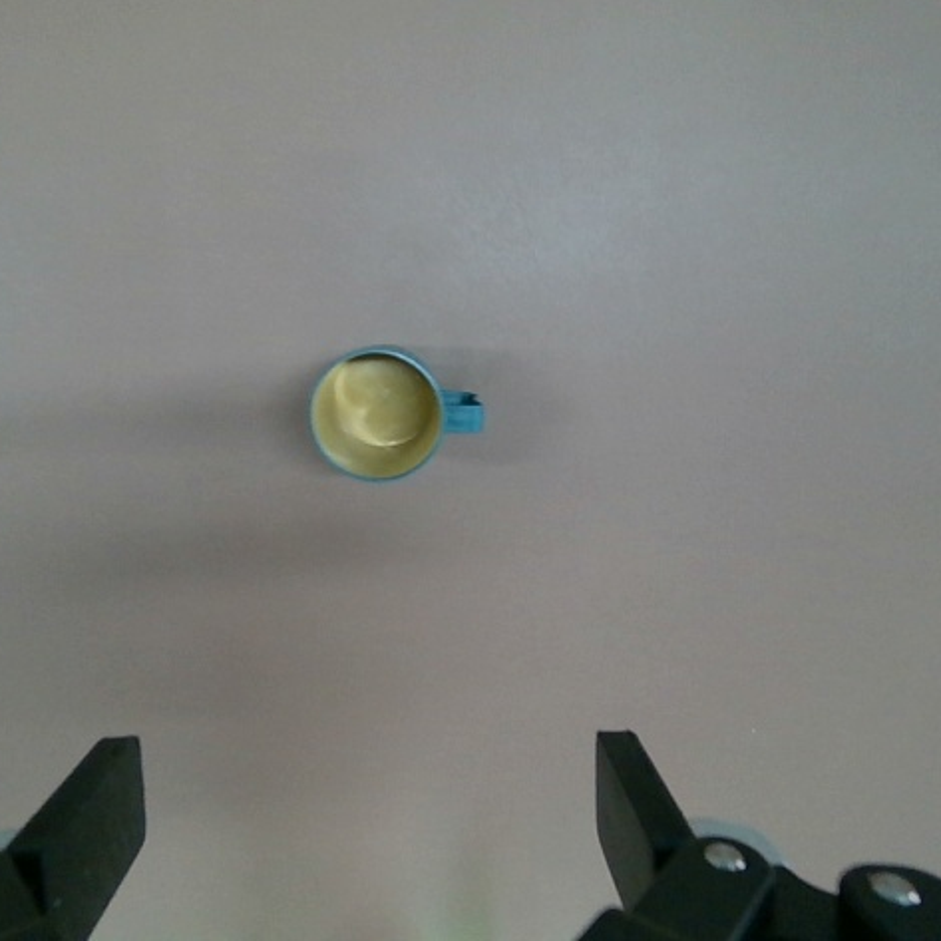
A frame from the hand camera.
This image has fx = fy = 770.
How far forward, along the gripper's axis, is the cup located at [382, 414] from the tips of the jaws (millimetres)? Answer: 396
In the gripper's own coordinates, how far up or down is the cup located at [382, 414] from its approach axis (millimetres)? Answer: up by 51
